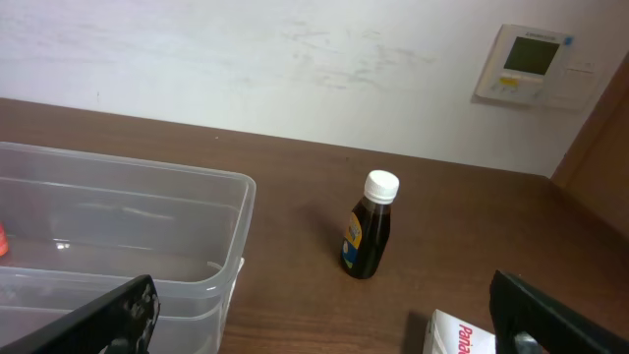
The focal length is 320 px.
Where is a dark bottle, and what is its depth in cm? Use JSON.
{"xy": [366, 240], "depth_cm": 31.3}
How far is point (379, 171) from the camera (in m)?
0.305
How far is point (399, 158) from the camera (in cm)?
64.7
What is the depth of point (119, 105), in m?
0.595
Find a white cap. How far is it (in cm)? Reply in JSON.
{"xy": [383, 182], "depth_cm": 29.4}
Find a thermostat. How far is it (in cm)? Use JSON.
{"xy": [525, 62], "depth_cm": 58.4}
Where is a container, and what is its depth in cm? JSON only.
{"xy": [110, 219], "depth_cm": 29.6}
